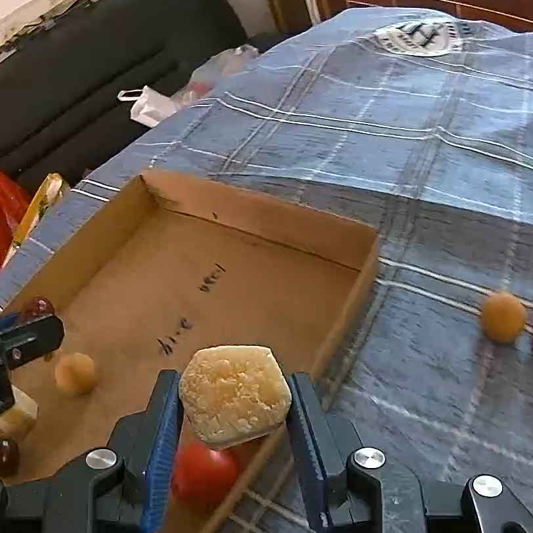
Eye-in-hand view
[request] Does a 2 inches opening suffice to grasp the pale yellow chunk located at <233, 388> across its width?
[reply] Yes.
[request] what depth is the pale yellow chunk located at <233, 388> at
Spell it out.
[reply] Four inches.
